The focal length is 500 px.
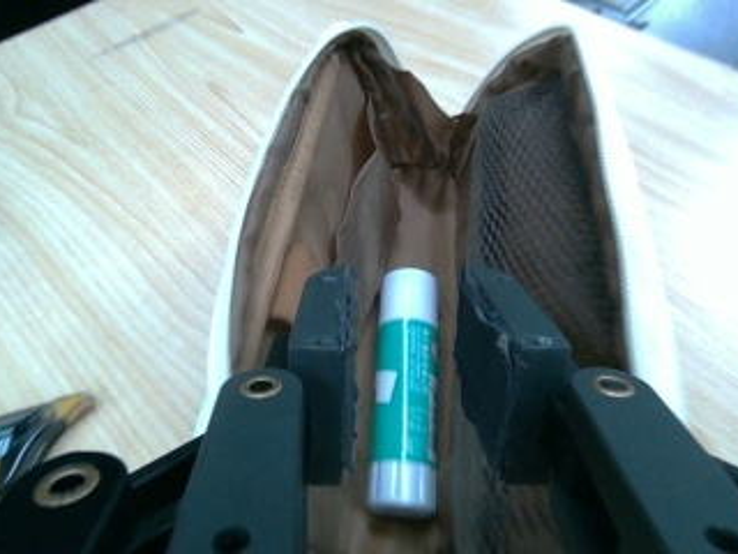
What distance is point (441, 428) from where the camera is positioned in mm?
185

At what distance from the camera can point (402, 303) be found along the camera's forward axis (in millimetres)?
206

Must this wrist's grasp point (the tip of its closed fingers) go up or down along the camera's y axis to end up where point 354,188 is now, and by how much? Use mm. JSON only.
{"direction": "up", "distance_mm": 41}

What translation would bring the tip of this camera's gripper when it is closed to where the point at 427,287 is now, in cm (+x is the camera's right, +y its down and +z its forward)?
(1.7, -0.2, 9.9)

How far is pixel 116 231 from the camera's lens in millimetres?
268

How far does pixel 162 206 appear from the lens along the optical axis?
0.277 m

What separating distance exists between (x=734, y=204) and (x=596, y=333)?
0.197 metres

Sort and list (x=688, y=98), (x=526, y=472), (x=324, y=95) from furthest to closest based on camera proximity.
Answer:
(x=688, y=98)
(x=324, y=95)
(x=526, y=472)

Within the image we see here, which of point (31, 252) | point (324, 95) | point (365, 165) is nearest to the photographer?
point (324, 95)

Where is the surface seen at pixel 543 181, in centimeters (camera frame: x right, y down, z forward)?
(5.9, -3.3, 17.1)

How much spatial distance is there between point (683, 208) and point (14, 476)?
1.086 feet

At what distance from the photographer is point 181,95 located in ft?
1.088

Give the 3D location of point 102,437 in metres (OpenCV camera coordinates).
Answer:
(-0.111, 0.067, 0.207)

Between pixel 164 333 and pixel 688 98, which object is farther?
pixel 688 98

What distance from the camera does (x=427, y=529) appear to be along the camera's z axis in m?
0.179

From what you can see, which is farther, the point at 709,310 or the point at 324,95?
the point at 709,310

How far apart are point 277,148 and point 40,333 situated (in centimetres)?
16.7

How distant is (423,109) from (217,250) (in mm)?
124

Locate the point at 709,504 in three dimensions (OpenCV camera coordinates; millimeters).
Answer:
(35, 23, 51)

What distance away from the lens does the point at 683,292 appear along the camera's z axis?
237 millimetres

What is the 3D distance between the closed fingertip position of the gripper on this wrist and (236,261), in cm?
4.5

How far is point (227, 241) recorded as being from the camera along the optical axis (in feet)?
0.861

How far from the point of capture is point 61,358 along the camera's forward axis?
227 millimetres

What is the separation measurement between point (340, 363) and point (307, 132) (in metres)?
0.108

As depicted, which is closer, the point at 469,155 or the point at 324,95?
the point at 324,95

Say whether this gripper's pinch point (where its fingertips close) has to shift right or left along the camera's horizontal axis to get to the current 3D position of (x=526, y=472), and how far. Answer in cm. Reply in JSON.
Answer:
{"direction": "right", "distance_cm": 1.7}

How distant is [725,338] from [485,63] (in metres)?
0.224
